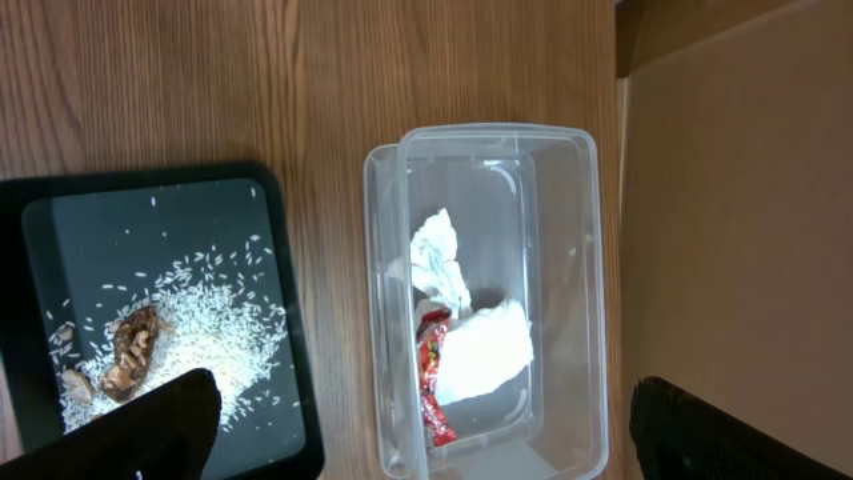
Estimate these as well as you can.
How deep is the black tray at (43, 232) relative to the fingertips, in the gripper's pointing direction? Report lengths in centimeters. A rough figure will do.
21 cm

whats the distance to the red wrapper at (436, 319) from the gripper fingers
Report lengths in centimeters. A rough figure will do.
29 cm

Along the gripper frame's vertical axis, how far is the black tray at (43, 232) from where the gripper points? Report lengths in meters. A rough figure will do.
Down by 0.06 m

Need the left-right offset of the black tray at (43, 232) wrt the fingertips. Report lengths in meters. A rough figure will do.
Left by 0.28 m

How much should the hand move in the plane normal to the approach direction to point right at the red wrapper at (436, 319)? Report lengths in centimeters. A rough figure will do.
Right by 1 cm, down by 16 cm

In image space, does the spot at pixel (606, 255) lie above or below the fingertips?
Above

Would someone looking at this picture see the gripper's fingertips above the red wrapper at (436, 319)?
No

